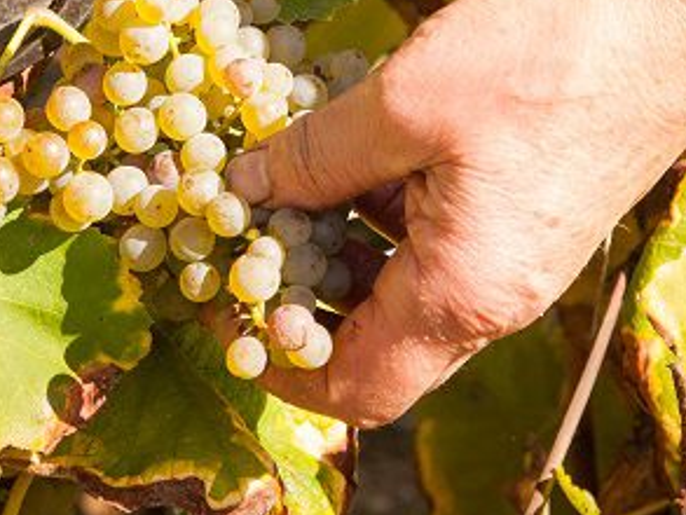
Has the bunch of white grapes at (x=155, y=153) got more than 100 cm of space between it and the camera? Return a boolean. false
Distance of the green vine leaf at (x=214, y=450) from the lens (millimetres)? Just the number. 570
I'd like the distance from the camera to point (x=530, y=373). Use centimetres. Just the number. 77.6
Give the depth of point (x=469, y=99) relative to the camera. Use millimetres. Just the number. 549
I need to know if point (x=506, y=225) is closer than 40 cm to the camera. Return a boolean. false
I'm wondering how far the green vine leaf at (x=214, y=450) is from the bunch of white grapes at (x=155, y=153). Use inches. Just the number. 3.0
